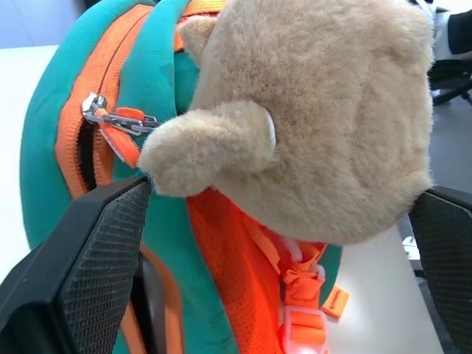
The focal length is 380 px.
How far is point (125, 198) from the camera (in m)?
0.084
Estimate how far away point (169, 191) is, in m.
0.095
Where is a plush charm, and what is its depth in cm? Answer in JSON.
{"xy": [305, 125], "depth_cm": 9.4}
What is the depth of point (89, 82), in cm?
13.7
